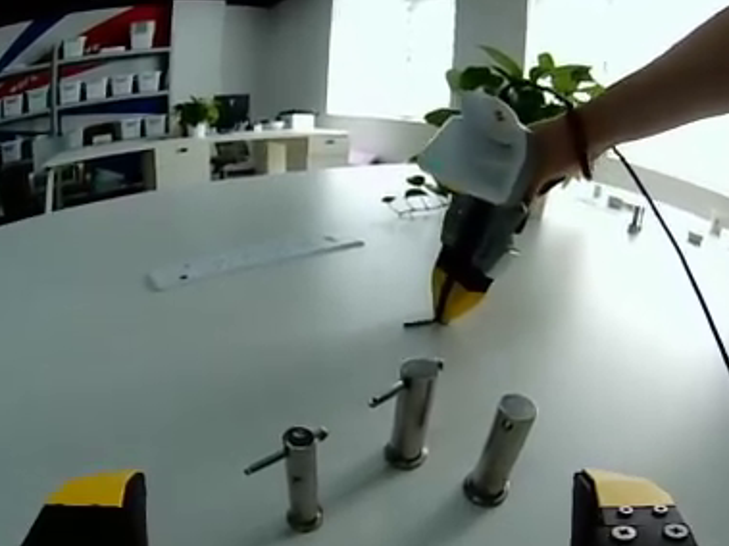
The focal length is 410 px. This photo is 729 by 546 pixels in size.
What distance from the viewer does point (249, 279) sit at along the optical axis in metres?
0.439

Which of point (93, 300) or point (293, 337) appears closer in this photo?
point (293, 337)

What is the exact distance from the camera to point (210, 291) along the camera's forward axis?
40.6cm

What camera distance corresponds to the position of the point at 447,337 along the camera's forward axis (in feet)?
1.152

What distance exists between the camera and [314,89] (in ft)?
14.049

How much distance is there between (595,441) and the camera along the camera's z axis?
23.0 cm

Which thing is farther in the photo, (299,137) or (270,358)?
(299,137)

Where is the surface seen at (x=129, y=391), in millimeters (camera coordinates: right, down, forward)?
(-169, 83, 249)

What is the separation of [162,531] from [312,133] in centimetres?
324.5

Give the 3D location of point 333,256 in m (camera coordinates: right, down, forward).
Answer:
(-0.039, -0.021, 0.519)

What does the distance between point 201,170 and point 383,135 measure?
170.1cm

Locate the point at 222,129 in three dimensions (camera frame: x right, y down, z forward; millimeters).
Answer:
(-1237, -1278, 3284)

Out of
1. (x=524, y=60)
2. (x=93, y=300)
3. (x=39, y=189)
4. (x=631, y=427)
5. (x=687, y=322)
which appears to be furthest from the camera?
(x=39, y=189)

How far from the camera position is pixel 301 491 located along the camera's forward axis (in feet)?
0.521

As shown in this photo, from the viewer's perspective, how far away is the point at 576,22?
76.21 inches

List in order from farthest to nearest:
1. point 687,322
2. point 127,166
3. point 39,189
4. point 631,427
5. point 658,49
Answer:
point 127,166, point 39,189, point 658,49, point 687,322, point 631,427

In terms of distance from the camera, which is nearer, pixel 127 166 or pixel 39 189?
pixel 39 189

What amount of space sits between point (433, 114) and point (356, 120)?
3.268m

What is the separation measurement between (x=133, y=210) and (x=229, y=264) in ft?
1.318

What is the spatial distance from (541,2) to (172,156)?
8.822ft

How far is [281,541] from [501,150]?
26.2 cm

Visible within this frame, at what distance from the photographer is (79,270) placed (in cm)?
43.9

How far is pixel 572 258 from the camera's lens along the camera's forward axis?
58.7 cm
